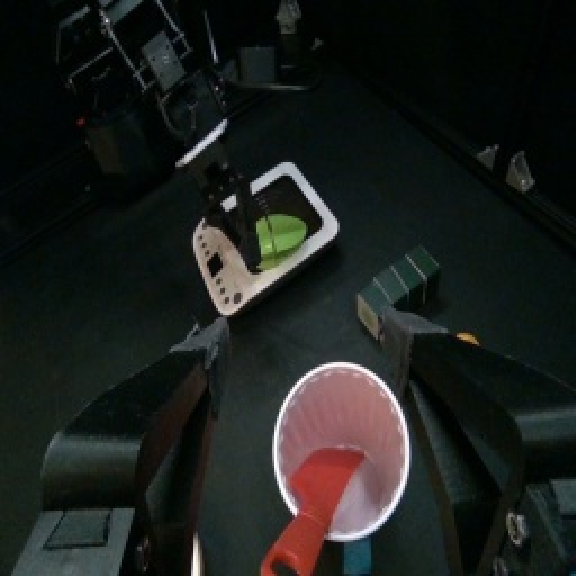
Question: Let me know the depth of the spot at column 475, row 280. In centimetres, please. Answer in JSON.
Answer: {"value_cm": 44.7}

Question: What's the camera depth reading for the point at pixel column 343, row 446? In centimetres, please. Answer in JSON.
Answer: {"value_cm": 34.4}

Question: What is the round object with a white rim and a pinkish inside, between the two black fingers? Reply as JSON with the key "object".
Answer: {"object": "cup"}

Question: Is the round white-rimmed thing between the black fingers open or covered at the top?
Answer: It is open at the top.

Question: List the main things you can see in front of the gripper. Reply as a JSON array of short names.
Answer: ["white-rimmed cup", "red tool with a handle", "white-rimmed basin-like container", "green rounded object", "dark green block-shaped item", "robot arm"]

